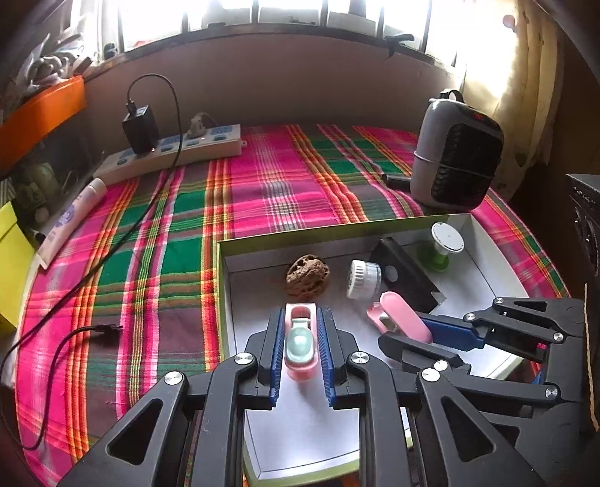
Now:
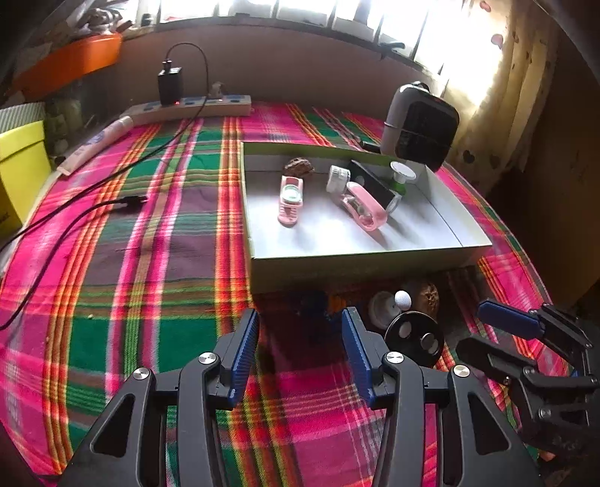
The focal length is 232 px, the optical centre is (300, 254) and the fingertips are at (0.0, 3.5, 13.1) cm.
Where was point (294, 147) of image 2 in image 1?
[298, 231]
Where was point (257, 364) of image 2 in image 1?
out of view
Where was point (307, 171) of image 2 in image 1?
[320, 280]
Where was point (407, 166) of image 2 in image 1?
[449, 225]
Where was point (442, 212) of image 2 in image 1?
[489, 279]
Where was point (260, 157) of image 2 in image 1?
[250, 255]
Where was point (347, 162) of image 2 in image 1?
[374, 244]
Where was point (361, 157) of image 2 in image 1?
[390, 226]
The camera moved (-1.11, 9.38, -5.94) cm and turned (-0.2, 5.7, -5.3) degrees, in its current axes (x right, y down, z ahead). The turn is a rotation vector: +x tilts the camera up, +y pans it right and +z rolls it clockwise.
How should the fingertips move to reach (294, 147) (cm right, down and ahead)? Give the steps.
Match in image 1: (298, 231)
Lens distortion: too large to triangulate
Estimated depth ≈ 21.7 cm
Right of the camera ≈ -0.6 cm
Down from the camera ≈ -10.8 cm
Offset = (right, down, depth) - fingertips = (-0.6, -10.8, 21.7) - (0.0, 3.5, 13.1) = (-0.6, -14.3, 8.6) cm
Between the fingers? no
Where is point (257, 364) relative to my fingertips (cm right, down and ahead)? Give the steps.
Match in image 1: out of view, so can't triangulate
Estimated depth ≈ 11.6 cm
Right of the camera ≈ -2.3 cm
Down from the camera ≈ 6.1 cm
Offset = (right, down, depth) - fingertips = (-2.3, 6.1, 11.6) - (0.0, 3.5, 13.1) = (-2.3, 2.6, -1.5) cm
Between the fingers? no
